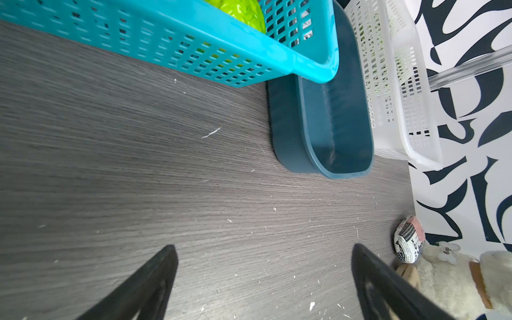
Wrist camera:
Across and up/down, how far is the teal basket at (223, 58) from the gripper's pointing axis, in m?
The sideways and vertical offset from the gripper's axis to the teal basket at (223, 58) is 0.028 metres left and 0.088 metres up.

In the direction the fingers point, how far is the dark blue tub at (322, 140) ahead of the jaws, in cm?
The dark blue tub at (322, 140): 21.3 centimetres.

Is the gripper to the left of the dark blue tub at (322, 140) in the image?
yes

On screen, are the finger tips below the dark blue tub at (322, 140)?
Yes.

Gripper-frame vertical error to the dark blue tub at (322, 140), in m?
The up/down move of the end effector in its own frame that lines it up with the dark blue tub at (322, 140) is 0.028 metres down.

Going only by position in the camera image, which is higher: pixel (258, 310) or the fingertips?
In the camera image, the fingertips appear higher than pixel (258, 310).

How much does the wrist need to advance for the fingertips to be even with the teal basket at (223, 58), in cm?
About 8.6 centimetres along the axis.

